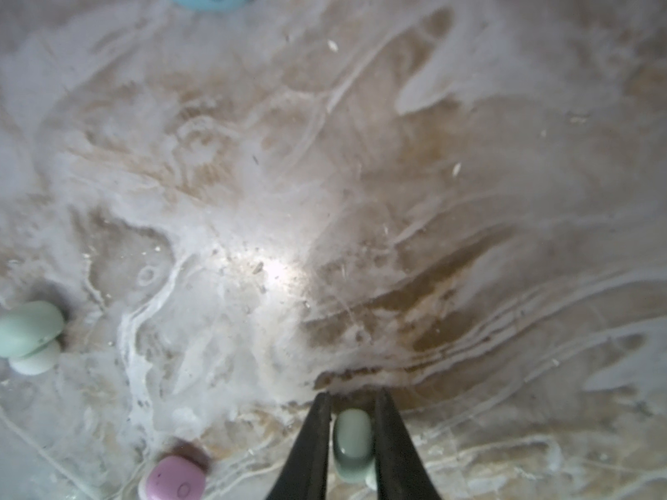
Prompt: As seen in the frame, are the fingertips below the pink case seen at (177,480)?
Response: No

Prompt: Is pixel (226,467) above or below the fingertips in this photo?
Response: Below

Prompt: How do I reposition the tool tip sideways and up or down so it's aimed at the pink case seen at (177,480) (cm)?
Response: Left by 7 centimetres / down by 3 centimetres

